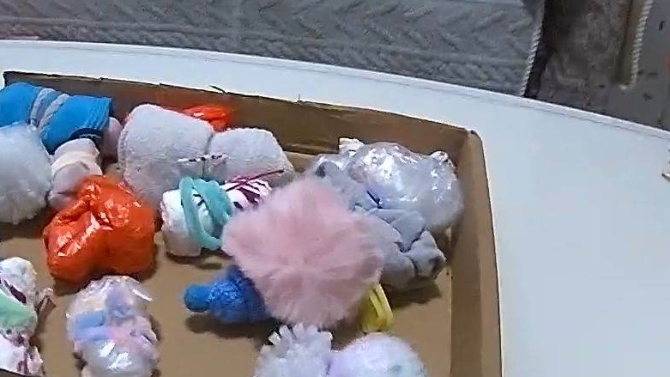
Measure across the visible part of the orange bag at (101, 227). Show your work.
Real size ≈ 5.3 cm
Edges: (43, 238), (155, 218)
Size in pixels = sqrt((155 - 43)^2 + (238 - 218)^2) = 114 px
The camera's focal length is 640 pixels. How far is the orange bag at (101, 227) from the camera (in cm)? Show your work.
Depth = focal length * real size / size in pixels = 640 * 5.3 / 114 = 29.8 cm
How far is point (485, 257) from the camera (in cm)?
24.3
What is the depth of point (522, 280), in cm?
30.8
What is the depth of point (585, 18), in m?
1.006
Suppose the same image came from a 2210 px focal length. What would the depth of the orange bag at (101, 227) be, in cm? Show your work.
Depth = focal length * real size / size in pixels = 2210 * 5.3 / 114 = 102.7 cm
